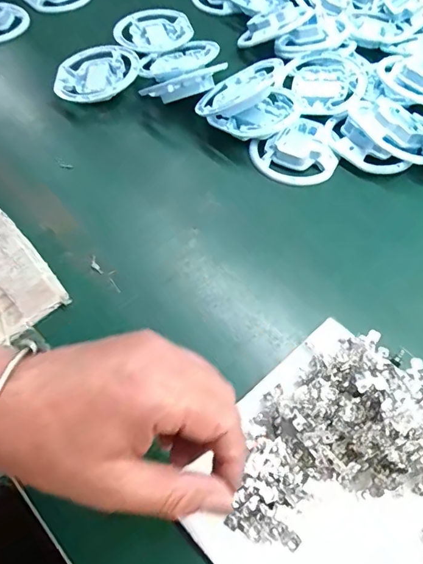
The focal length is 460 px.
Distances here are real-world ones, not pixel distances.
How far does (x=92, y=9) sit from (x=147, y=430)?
782 millimetres

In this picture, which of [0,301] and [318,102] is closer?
[0,301]

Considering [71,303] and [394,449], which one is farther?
[71,303]

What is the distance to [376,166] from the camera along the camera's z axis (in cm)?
47.6

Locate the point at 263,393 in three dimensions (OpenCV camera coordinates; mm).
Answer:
(39, 83, 341)

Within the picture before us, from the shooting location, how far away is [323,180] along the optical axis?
1.565 feet

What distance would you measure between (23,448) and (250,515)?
0.156m

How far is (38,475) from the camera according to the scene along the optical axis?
8.48 inches

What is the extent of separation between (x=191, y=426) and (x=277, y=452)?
0.389 ft

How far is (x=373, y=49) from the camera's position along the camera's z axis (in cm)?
59.0

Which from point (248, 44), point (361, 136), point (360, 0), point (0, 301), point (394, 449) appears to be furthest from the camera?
point (360, 0)

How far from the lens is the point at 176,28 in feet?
2.051

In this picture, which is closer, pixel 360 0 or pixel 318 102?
pixel 318 102

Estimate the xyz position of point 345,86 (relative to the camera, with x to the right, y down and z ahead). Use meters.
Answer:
(0.161, -0.234, 0.527)

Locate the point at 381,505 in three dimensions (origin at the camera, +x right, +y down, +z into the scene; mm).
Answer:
(112, 147, 299)

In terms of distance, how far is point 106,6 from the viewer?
0.751 meters

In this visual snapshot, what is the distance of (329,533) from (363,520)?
2.4 cm

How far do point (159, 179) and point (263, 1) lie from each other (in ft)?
1.280

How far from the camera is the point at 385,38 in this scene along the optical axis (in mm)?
599

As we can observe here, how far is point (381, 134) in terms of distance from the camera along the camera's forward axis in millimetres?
459

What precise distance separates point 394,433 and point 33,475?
21.6 centimetres

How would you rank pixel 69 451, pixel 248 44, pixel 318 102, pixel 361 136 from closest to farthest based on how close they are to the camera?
pixel 69 451 < pixel 361 136 < pixel 318 102 < pixel 248 44

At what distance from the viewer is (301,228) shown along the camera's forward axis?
0.461 metres
